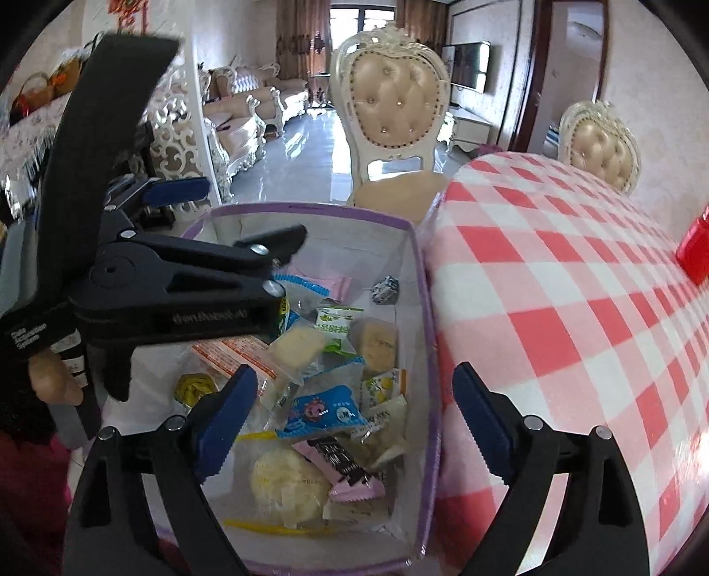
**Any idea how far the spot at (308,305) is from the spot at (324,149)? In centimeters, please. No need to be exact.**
~272 cm.

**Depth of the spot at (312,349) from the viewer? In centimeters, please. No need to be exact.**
~25 cm.

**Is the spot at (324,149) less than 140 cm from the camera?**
No.

